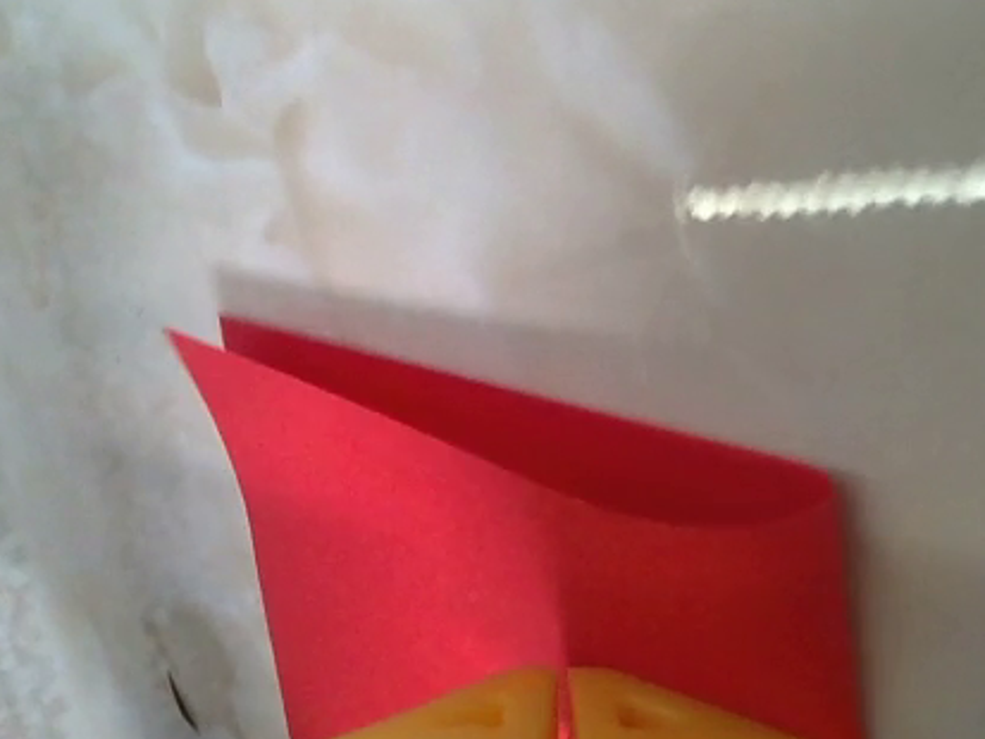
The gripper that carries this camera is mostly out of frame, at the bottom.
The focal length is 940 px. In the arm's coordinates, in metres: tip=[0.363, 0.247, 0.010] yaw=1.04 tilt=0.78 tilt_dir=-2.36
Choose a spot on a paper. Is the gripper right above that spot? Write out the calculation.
Paper: pixel (513, 501)
Where the gripper would land: (567, 709)
Error right in the picture ≈ -0.005 m
Error up in the picture ≈ 0.022 m
Picture right, in the arm's axes = (cos(yaw), sin(yaw)) = (cos(1.04), sin(1.04)) = (0.506, 0.862)
Picture up, in the arm's axes = (-sin(yaw), cos(yaw)) = (-0.862, 0.506)
Move = error right × picture right + error up × picture up = -0.005 × (0.506, 0.862) + 0.022 × (-0.862, 0.506) = (-0.021, 0.007) m
Goal = tip + move = (0.363, 0.247) + (-0.021, 0.007) = (0.342, 0.254) m
Distance to move = √((-0.021)² + 0.007²) = 0.022 m
Lined up (within 0.02 m)? 0.022 ≥ 0.02, so no
